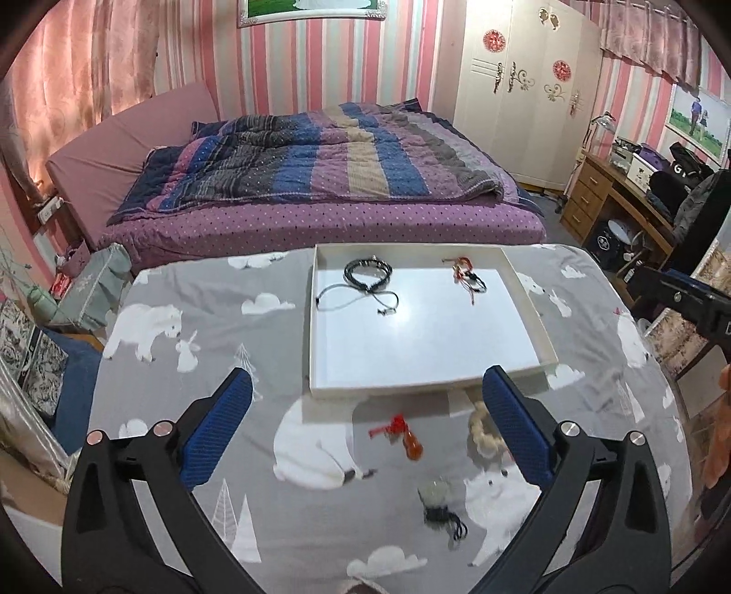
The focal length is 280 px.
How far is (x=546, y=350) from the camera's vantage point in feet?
1.110

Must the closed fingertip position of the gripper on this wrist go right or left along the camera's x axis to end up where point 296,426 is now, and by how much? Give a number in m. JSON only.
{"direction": "left", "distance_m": 0.076}

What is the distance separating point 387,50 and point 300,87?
892 millimetres

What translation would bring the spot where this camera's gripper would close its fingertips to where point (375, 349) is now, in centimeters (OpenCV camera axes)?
(1.3, 3.9, 22.6)

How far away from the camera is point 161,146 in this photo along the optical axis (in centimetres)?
133.7

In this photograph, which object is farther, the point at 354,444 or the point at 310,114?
the point at 310,114

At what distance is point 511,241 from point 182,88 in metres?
2.672

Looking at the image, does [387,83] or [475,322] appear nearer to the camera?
[475,322]

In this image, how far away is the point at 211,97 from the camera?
1.989 meters

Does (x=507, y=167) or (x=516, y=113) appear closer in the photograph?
(x=516, y=113)

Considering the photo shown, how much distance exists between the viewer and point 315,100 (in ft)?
7.338

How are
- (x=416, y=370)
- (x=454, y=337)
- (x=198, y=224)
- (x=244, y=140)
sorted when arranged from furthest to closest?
1. (x=244, y=140)
2. (x=198, y=224)
3. (x=454, y=337)
4. (x=416, y=370)

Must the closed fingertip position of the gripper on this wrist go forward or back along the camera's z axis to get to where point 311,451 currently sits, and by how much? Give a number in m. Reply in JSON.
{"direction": "forward", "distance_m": 0.133}

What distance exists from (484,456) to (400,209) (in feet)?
3.143

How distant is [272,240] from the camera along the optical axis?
1045 mm

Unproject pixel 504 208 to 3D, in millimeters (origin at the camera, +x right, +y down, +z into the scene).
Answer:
(626, -373, 1121)

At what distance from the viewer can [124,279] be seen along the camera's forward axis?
95.3cm

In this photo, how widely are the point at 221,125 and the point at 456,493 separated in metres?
2.277

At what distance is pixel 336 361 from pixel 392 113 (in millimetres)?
2340

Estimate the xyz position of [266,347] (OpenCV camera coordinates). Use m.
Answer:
(-0.128, 0.072, 0.345)

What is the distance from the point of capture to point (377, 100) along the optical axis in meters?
2.307

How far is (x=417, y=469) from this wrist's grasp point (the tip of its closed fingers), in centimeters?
20.8

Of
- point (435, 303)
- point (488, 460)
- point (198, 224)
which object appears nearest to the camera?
point (488, 460)

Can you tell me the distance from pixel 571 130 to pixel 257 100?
10.241 feet

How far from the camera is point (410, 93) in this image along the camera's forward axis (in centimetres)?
226.0

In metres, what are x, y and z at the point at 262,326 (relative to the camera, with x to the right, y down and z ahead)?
(-0.139, 0.047, 0.366)

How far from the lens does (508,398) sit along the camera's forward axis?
8.6cm
